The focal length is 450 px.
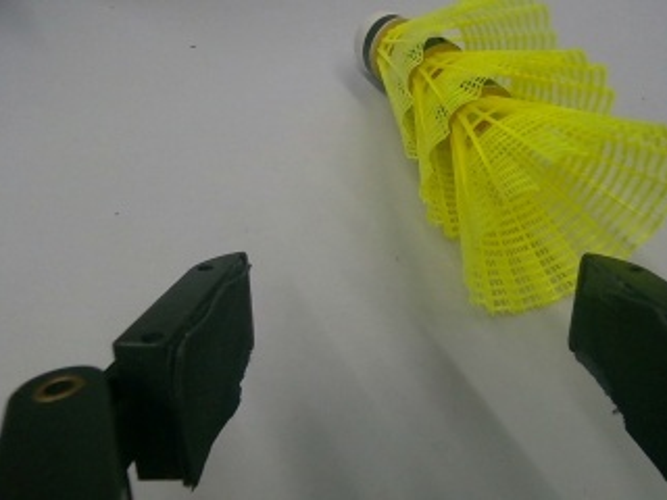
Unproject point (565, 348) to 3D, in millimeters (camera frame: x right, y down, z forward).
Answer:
(69, 30, 129)

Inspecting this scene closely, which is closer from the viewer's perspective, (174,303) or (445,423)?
(174,303)

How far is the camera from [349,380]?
0.409 feet

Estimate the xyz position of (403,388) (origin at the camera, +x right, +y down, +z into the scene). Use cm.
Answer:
(1.9, 3.8, 12.3)

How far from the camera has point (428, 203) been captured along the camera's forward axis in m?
0.146

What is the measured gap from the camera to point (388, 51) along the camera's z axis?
0.168 m

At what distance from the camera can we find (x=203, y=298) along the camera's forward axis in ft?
0.251

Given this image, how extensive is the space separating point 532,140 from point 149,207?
12.4cm

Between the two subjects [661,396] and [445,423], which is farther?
[445,423]

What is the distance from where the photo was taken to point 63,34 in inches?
8.57

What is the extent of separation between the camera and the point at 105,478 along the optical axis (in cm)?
4.9

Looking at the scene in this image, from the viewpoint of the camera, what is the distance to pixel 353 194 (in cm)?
16.3

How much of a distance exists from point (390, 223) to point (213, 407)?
0.095 metres

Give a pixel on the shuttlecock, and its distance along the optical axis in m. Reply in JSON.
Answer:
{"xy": [513, 157], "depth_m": 0.121}

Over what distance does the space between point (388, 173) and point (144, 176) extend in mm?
88

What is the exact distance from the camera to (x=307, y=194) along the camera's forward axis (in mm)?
163

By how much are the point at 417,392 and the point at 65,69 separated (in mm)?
196

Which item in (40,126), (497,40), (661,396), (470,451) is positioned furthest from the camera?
(40,126)
